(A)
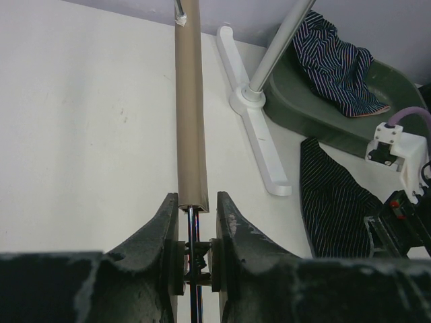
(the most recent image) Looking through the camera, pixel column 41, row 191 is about 32.5 cm away.
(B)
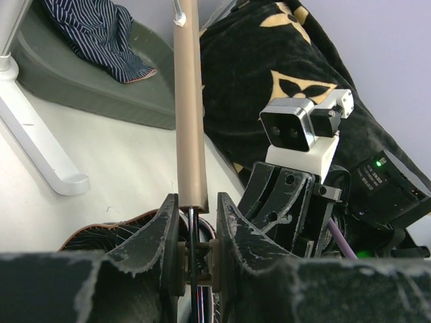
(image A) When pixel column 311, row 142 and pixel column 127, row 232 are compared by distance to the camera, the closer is pixel column 127, row 232.
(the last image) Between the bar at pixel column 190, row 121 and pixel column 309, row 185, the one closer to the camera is the bar at pixel column 190, row 121.
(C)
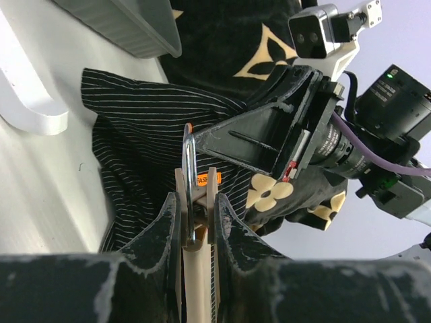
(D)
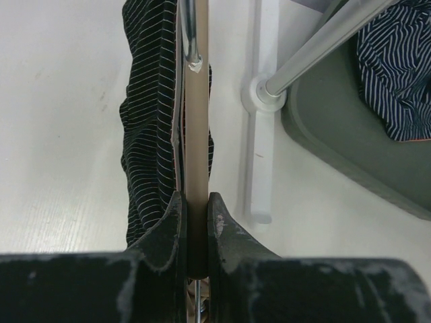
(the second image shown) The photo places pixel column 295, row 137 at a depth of 25.0 cm.
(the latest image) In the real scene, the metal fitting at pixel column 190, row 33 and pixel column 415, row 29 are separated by 44.7 cm, point to point.
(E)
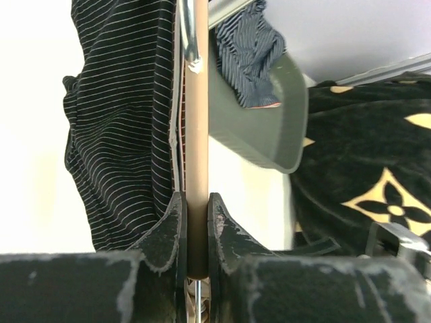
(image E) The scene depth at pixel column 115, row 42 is 18.3 cm.
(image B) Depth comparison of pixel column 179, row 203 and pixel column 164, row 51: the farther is pixel column 164, row 51.
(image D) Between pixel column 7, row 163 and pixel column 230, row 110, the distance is 28.6 cm.
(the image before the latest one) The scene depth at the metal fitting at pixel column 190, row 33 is 11.9 cm.
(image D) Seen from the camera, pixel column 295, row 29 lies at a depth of 45.4 cm.
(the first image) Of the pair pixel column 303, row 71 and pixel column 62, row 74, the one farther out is pixel column 303, row 71.
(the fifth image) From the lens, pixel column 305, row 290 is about 3.2 cm away.
